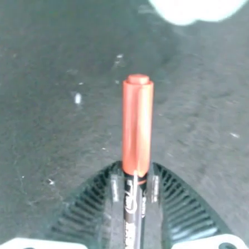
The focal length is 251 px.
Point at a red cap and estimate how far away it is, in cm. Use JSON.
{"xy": [137, 123], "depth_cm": 11.9}
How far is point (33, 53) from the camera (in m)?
0.16
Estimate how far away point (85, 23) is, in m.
0.15
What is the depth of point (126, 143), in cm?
12.4
